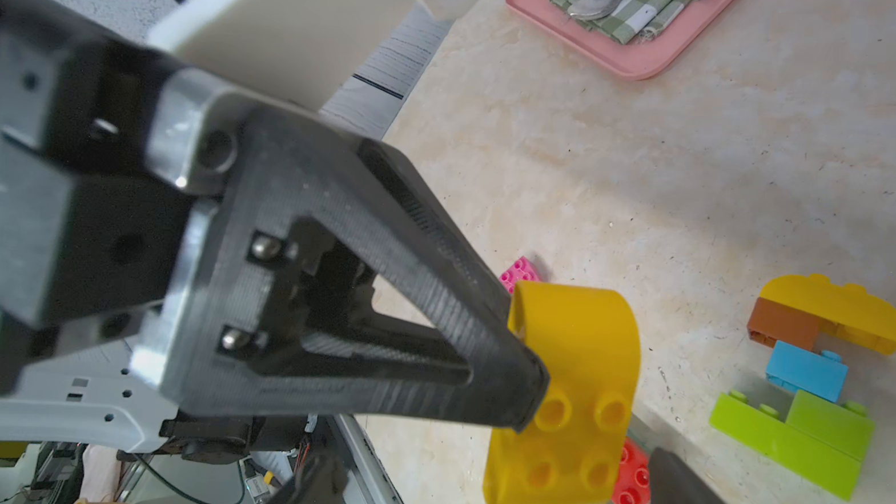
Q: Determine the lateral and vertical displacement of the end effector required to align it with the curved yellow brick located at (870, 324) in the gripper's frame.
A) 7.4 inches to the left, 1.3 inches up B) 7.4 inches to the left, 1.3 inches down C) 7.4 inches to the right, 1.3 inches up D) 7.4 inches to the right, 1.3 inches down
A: D
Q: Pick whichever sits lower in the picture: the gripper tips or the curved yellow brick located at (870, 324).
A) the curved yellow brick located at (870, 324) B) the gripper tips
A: B
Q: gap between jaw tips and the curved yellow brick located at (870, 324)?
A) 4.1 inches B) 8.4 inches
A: B
